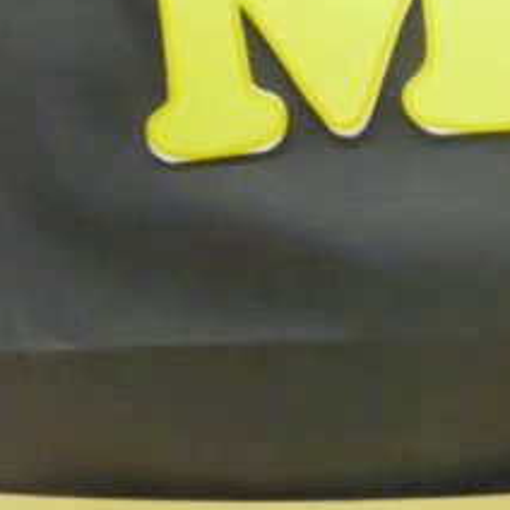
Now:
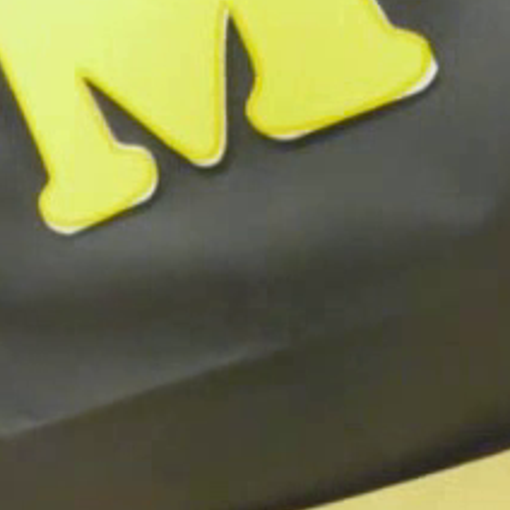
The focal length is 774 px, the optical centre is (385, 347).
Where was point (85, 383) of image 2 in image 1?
[133, 324]
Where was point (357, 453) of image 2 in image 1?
[388, 458]
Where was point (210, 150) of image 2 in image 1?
[351, 120]
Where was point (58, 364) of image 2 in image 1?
[112, 298]
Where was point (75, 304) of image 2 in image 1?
[149, 235]
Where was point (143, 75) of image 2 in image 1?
[304, 23]
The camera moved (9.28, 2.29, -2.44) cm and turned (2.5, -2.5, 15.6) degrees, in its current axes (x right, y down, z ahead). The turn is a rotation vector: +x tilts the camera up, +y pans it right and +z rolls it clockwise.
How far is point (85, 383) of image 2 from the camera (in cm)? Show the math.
Same point in image 1: (133, 324)
Lens distortion: too large to triangulate
Depth ≈ 67.4 cm
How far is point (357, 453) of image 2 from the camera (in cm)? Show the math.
Same point in image 1: (388, 458)
Lens distortion: too large to triangulate
Depth ≈ 71.3 cm
